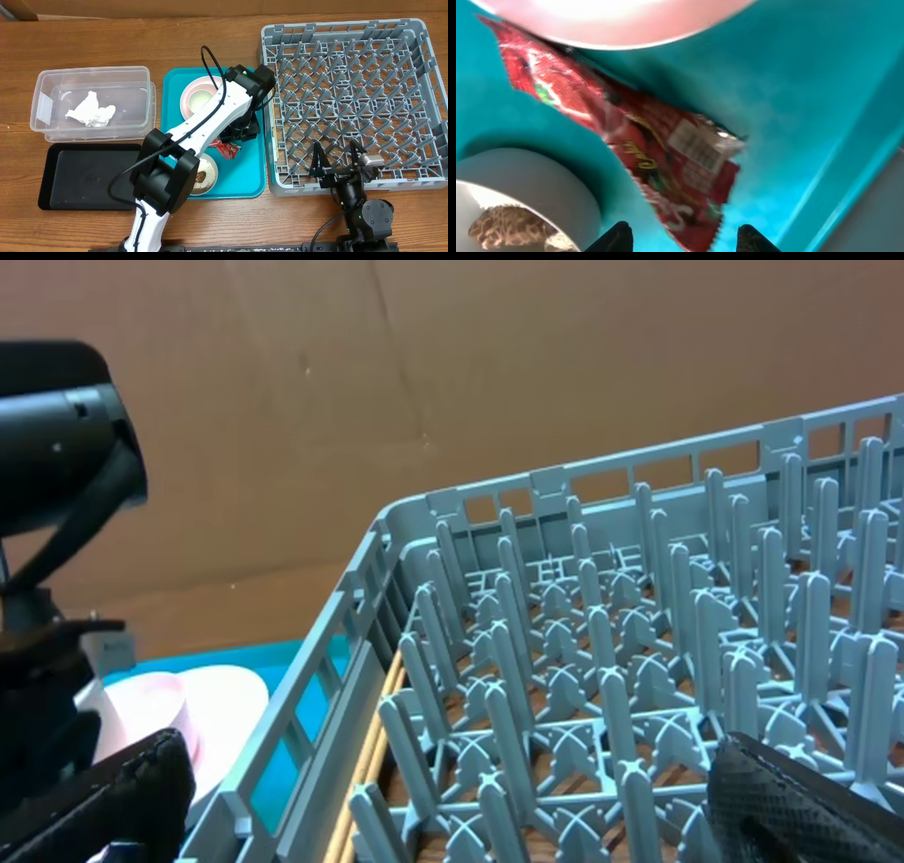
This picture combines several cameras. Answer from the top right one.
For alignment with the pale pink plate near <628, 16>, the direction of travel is left.
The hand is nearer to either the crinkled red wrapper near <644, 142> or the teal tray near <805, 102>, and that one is the crinkled red wrapper.
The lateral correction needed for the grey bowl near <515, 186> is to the left.
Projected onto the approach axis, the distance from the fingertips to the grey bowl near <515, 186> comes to 0.04 metres.
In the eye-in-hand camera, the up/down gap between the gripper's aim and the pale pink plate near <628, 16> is 0.07 metres up.
